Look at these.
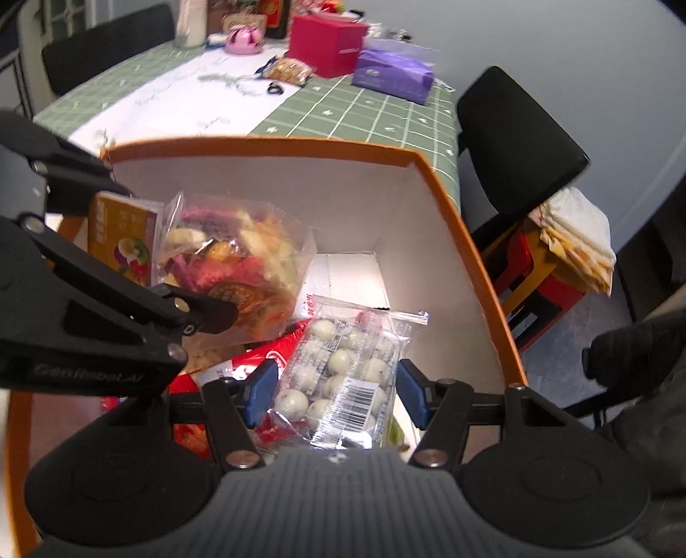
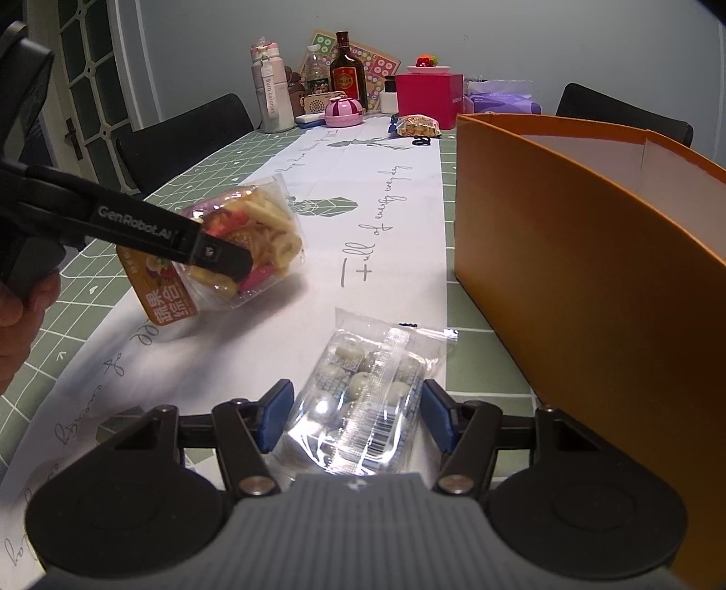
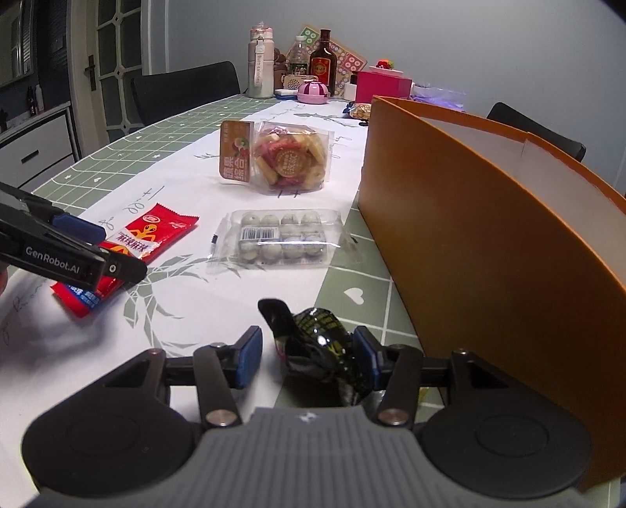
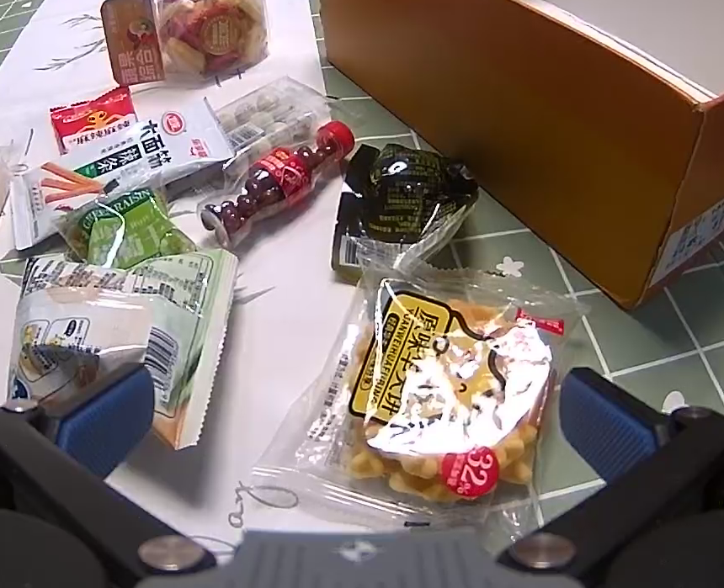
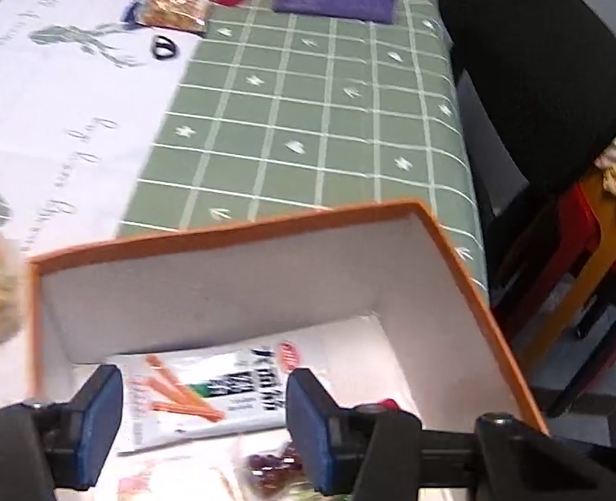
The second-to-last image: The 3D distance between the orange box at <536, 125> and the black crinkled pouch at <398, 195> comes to 0.077 meters.
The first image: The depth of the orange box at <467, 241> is 0.161 meters.
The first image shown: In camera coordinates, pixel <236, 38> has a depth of 0.530 meters.
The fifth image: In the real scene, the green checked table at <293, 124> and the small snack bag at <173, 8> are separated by 0.219 meters, point to point.
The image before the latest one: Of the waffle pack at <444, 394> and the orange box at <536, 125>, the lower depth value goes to the waffle pack.
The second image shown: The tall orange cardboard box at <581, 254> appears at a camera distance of 0.107 meters.
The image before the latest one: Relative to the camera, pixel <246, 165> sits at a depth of 0.358 meters.
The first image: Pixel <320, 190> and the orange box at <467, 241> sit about 0.109 meters from each other.
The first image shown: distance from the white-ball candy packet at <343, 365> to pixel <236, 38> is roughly 0.749 meters
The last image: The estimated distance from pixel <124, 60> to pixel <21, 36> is 0.151 meters.
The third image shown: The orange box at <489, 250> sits 0.108 meters from the camera.
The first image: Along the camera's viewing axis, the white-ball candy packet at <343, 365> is 0.139 meters out.
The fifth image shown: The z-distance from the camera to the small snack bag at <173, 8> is 0.608 meters.
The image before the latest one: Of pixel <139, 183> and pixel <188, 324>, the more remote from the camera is pixel <139, 183>.
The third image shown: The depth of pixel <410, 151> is 0.175 meters.
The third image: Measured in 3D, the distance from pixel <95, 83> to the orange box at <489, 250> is 2.137 meters.
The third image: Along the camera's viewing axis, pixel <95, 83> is 1.216 meters out.
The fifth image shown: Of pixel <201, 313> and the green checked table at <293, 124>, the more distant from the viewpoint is the green checked table at <293, 124>.
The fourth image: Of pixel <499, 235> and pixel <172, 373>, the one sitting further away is pixel <499, 235>.
